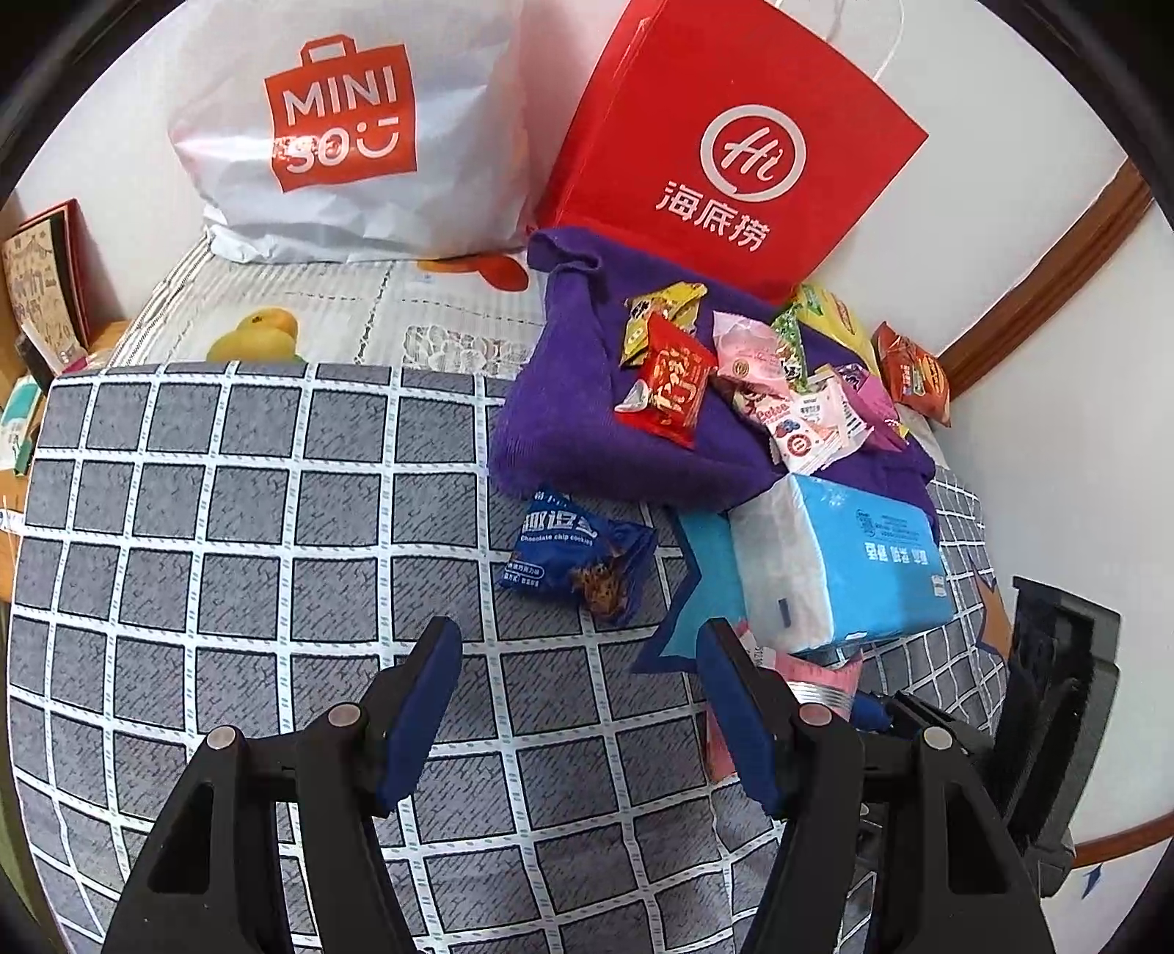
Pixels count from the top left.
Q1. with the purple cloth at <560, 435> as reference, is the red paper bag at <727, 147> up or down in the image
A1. Up.

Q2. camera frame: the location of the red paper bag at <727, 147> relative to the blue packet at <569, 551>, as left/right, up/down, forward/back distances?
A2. 10.9 cm to the right, 27.2 cm up, 4.1 cm forward.

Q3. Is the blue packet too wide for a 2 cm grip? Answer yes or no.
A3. Yes.

